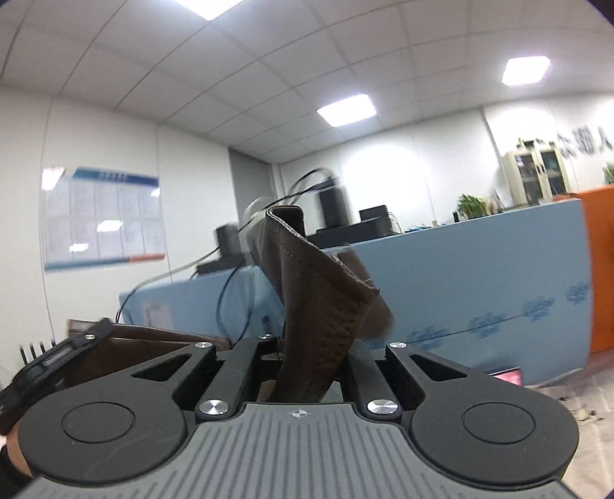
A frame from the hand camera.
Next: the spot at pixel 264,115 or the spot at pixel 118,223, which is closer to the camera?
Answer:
From the camera's viewpoint, the closer of the spot at pixel 264,115 and the spot at pixel 118,223 is the spot at pixel 118,223.
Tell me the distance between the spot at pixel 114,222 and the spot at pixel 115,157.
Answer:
The spot at pixel 115,157 lies at a distance from the spot at pixel 114,222 of about 2.0 feet.
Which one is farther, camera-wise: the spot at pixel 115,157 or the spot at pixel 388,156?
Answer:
Comparing the spot at pixel 388,156 and the spot at pixel 115,157, the more distant object is the spot at pixel 388,156.
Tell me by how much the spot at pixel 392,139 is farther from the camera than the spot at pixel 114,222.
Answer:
Taking the spot at pixel 114,222 as the reference, the spot at pixel 392,139 is farther away by 5.3 feet.
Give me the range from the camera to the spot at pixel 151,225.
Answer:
The spot at pixel 151,225 lies at roughly 7.8 feet from the camera.
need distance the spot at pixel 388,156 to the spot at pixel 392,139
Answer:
Going straight from the spot at pixel 388,156 to the spot at pixel 392,139 covers 0.8 feet.
